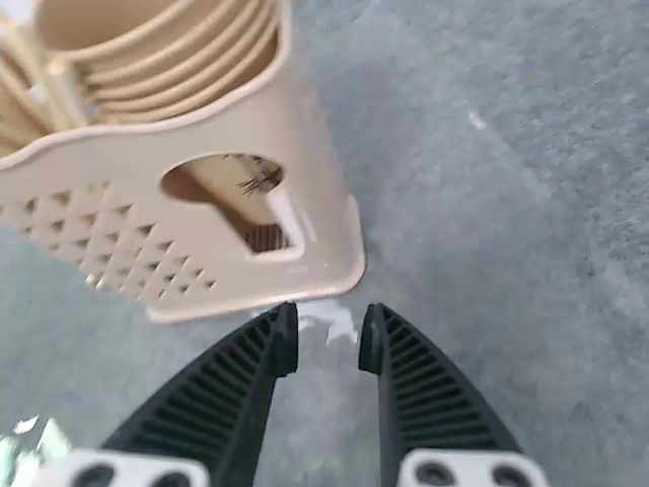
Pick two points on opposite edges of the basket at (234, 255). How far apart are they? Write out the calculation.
Physical size ≈ 13.9 cm
Edge pixels: (30, 239), (328, 141)
Size in the image = sqrt((328 - 30)^2 + (239 - 141)^2) = 314 px
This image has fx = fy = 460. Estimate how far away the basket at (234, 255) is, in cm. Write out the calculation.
Distance from the camera = focal length * physical size / size in the image = 460 * 13.9 / 314 = 20.4 cm
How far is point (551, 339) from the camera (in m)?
0.236
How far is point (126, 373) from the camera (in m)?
0.290
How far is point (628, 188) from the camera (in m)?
0.265
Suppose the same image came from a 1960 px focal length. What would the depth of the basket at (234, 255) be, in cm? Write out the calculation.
Distance from the camera = focal length * physical size / size in the image = 1960 * 13.9 / 314 = 86.8 cm
